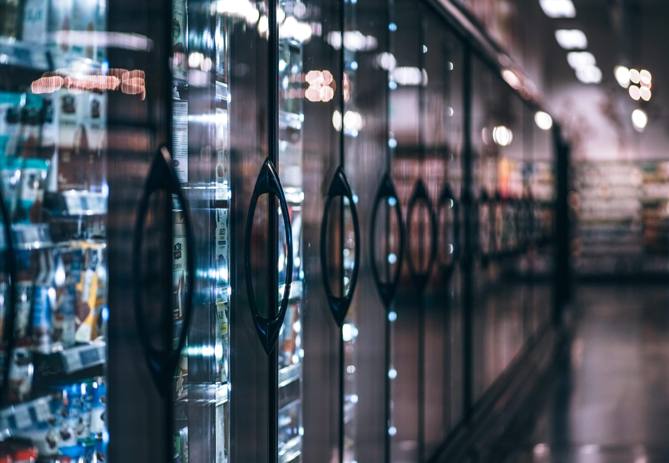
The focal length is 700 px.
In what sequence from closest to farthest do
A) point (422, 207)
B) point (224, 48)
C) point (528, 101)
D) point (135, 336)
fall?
1. point (135, 336)
2. point (224, 48)
3. point (422, 207)
4. point (528, 101)

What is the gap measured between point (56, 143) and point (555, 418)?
4436 millimetres

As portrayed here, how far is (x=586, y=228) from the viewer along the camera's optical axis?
15.8 meters

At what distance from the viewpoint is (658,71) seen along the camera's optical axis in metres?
14.8

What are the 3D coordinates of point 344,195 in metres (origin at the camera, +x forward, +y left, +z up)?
(2.36, -0.03, 0.12)

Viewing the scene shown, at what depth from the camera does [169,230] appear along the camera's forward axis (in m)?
1.37

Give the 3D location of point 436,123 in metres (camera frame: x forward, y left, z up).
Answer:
(3.67, -0.54, 0.57)

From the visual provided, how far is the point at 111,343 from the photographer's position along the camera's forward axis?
1260 mm

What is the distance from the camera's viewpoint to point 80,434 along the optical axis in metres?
1.22

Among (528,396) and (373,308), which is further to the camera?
(528,396)

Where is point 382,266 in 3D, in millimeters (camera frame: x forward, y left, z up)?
(2898, -199, -144)

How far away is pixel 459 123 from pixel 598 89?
12.5m

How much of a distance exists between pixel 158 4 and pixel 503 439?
370cm

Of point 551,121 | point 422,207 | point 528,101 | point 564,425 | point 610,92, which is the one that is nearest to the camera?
point 422,207

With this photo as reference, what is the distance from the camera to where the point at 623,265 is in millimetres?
15305

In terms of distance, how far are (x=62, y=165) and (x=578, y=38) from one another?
13200mm

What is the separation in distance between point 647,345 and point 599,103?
895 centimetres

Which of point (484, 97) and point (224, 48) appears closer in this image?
point (224, 48)

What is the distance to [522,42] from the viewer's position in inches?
293

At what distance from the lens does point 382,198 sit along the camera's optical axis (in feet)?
9.19

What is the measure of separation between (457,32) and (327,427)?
262 cm

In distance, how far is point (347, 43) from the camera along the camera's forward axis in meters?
2.54

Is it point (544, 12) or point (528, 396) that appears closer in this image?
point (528, 396)
